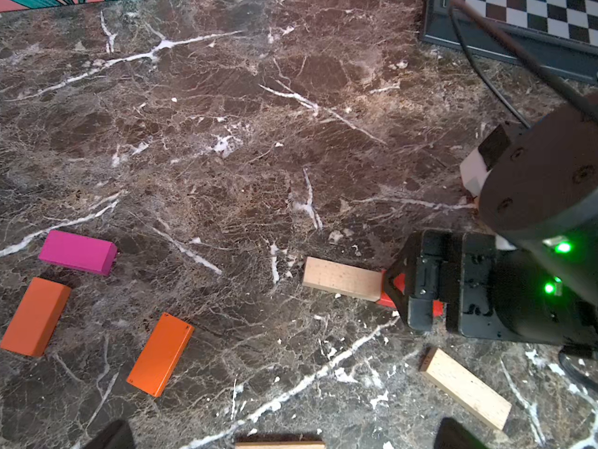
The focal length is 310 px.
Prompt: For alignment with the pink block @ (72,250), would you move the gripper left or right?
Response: left

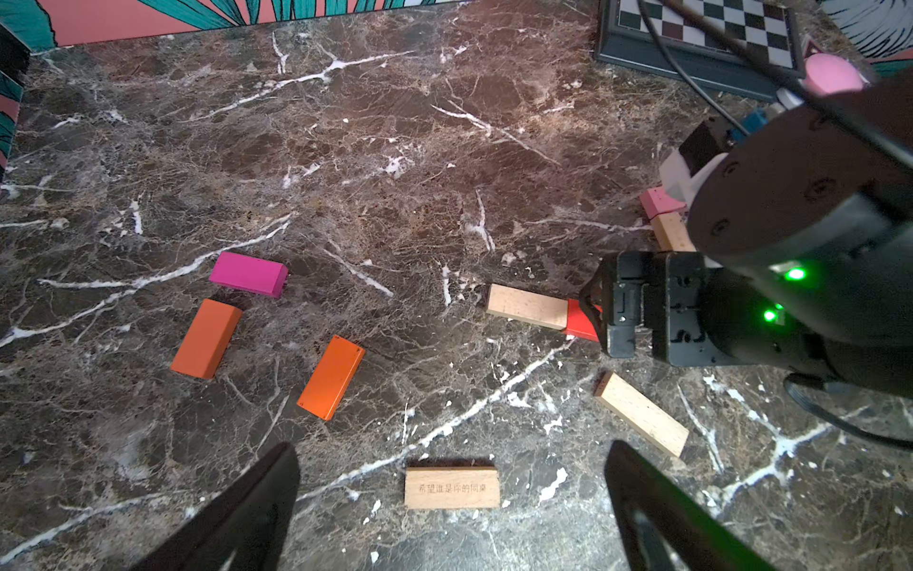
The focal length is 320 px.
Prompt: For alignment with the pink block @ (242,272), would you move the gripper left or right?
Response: left

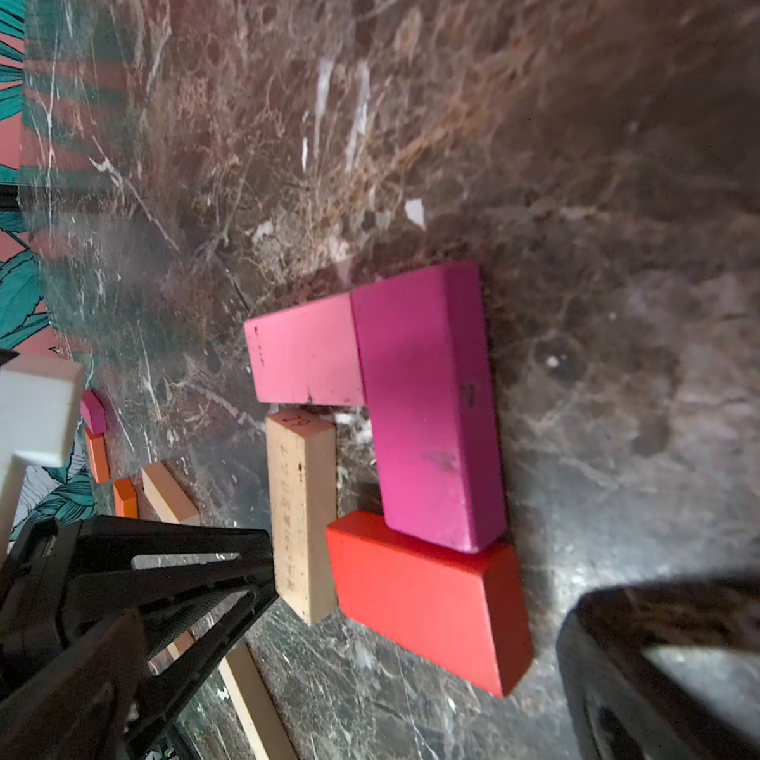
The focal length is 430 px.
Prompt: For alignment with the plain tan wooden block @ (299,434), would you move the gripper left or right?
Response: left

